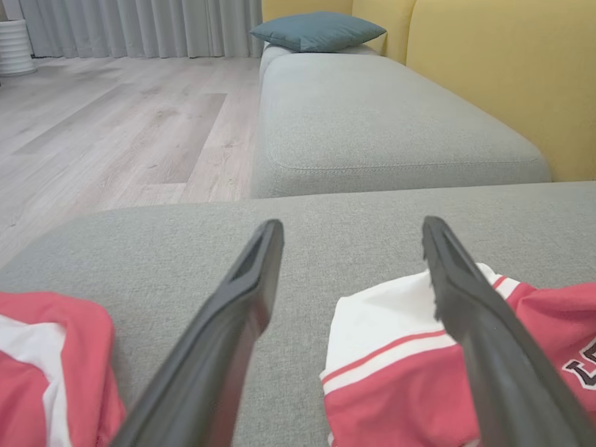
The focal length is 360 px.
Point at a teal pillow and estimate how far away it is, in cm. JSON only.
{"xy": [322, 30], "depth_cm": 158.1}
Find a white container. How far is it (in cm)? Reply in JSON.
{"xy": [15, 63], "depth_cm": 244.1}
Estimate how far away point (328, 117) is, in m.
0.723
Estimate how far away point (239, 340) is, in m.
0.072
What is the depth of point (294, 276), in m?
0.299
